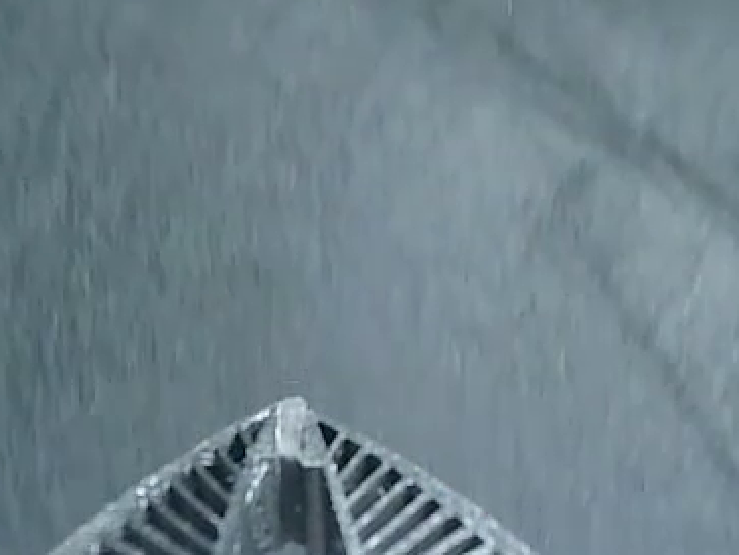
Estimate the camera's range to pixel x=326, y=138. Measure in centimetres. 19.0 centimetres
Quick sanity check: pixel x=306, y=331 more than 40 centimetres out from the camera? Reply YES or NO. NO
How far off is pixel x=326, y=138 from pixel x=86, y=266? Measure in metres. 0.054 metres
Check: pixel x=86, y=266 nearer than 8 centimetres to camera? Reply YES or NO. NO
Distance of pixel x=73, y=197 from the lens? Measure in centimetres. 18.1 centimetres
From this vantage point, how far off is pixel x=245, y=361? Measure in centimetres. 17.0 centimetres
